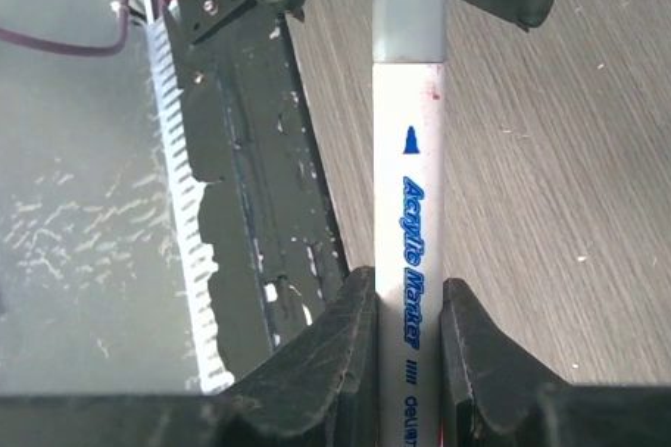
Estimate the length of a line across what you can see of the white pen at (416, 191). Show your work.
Real size ≈ 1.2 cm
Endpoints: (375, 192), (441, 191)
Size in the image = sqrt((441 - 375)^2 + (192 - 191)^2) = 66 px
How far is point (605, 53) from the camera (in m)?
0.31
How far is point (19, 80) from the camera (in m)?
0.62
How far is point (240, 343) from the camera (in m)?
0.40
